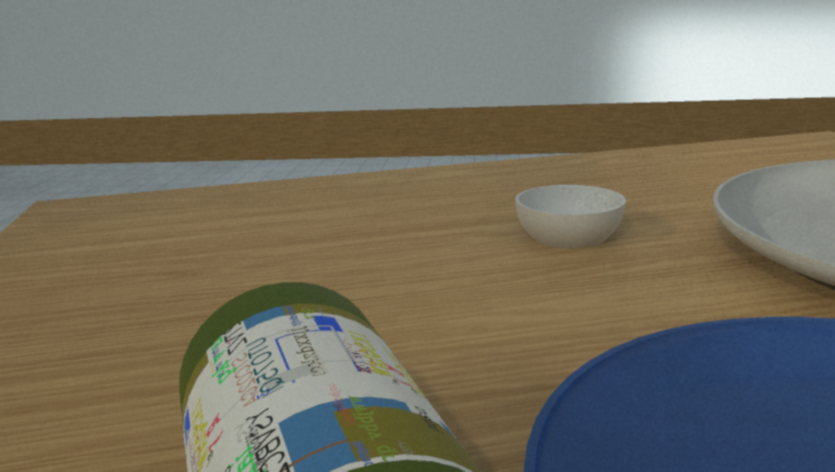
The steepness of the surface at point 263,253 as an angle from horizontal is 0°.
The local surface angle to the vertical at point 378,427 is 80°.
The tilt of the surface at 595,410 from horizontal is 24°.
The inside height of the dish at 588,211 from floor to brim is 1.5 centimetres.
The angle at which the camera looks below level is 19°.
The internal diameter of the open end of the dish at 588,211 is 5.1 centimetres.
